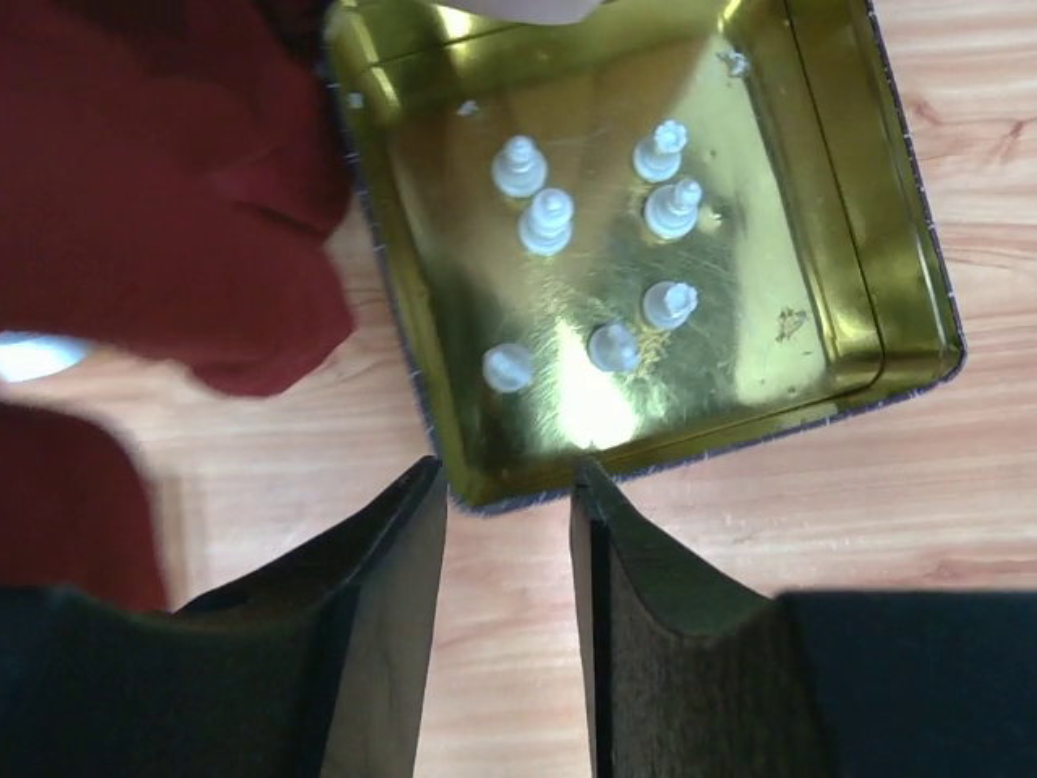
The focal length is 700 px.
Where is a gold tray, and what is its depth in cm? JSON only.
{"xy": [820, 336], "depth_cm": 26.7}
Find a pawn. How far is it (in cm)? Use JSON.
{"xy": [671, 203], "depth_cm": 24.8}
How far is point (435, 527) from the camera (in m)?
0.128
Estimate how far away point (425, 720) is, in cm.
26.4
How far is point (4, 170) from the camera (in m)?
0.097
